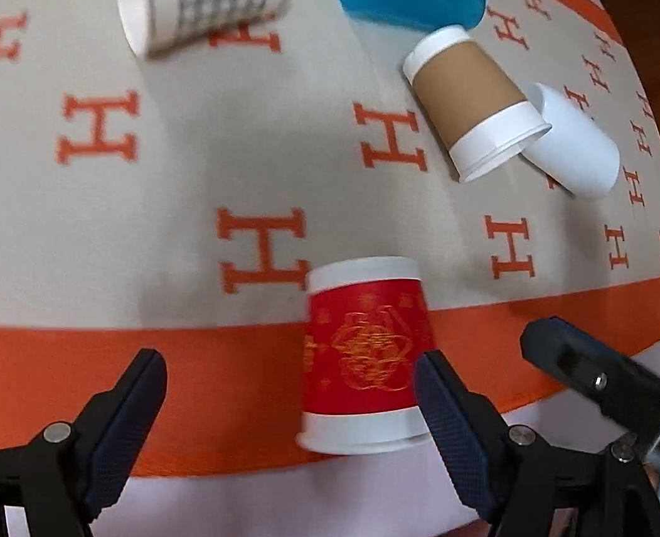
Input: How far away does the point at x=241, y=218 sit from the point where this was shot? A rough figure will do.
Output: Roughly 8 in.
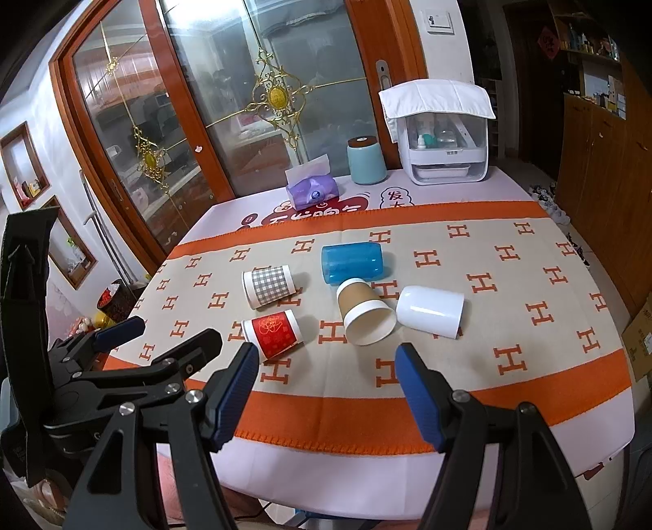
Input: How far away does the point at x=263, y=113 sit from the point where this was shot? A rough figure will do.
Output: Roughly 27 in.
